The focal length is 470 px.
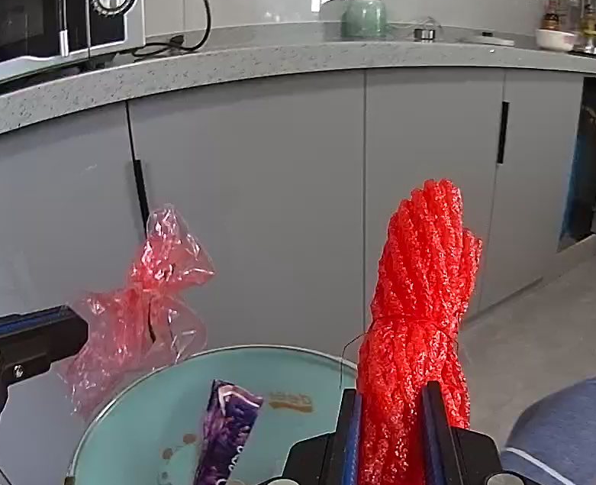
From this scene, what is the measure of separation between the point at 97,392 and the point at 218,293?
1.940 ft

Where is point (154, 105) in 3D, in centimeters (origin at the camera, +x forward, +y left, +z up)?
(60.3, 19.9, 18.5)

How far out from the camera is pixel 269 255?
796mm

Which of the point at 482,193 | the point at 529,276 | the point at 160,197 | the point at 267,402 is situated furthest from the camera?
the point at 529,276

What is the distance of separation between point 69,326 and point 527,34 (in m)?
2.108

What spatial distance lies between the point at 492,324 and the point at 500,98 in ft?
2.207

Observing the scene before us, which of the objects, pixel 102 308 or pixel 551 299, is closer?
pixel 102 308

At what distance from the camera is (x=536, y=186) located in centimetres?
115.1

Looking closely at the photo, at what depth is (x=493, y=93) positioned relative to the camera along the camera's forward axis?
3.068 feet

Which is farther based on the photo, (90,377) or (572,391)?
(572,391)

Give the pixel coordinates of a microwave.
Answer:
(2, 3)

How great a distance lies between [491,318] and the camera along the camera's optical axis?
1.307 meters

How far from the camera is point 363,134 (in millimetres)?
803

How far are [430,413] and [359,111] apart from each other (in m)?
0.731

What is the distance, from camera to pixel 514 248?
1.212 metres

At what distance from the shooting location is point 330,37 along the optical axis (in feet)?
4.358

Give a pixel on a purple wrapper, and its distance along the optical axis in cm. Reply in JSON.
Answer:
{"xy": [227, 446], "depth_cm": 34.4}

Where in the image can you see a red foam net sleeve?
(422, 331)

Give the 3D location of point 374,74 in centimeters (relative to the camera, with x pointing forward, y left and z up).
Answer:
(76.6, -12.2, 28.9)

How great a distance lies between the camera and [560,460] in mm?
203
